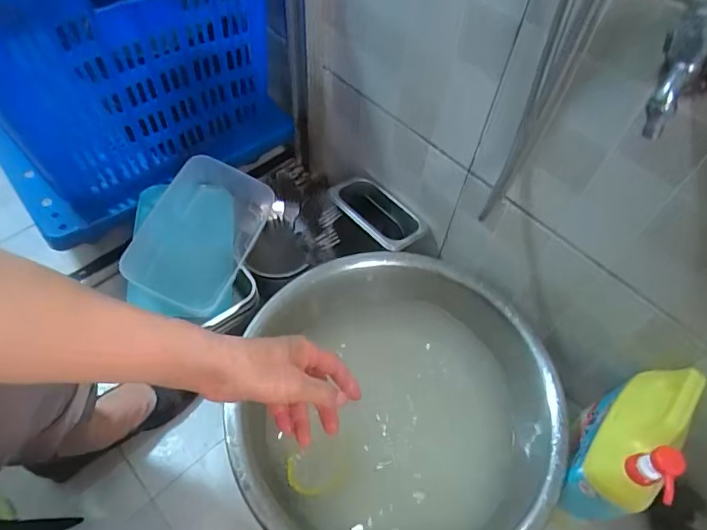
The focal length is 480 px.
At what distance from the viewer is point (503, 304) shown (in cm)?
73.6

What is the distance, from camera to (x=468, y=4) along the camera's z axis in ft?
1.904

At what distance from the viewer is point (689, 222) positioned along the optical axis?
0.513 metres

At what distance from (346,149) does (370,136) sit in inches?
3.95

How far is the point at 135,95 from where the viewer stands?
0.678 meters

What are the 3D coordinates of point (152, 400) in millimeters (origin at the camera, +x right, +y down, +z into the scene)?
(-303, 204, 723)

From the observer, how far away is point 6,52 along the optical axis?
572 mm

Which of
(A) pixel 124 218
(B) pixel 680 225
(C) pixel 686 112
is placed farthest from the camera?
(A) pixel 124 218

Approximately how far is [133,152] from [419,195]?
18.73 inches

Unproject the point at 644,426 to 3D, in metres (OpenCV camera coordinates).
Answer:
(0.343, 0.191, 0.567)

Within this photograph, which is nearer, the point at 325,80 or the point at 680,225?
the point at 680,225

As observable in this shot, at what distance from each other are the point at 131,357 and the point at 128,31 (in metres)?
0.501

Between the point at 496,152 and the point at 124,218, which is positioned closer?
the point at 496,152

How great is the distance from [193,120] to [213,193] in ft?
0.392

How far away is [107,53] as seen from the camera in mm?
630

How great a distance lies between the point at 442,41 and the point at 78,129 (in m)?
0.538

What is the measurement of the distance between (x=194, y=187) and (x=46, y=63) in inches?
9.89

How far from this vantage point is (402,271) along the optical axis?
30.59 inches

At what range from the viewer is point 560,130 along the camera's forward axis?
0.552 m

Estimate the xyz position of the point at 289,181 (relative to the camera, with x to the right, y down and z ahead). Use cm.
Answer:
(-15.0, -19.7, 113.3)

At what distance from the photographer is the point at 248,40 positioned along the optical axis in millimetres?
804

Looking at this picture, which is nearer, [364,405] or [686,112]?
[686,112]

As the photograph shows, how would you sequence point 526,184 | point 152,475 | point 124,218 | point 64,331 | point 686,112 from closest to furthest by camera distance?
1. point 64,331
2. point 686,112
3. point 526,184
4. point 152,475
5. point 124,218
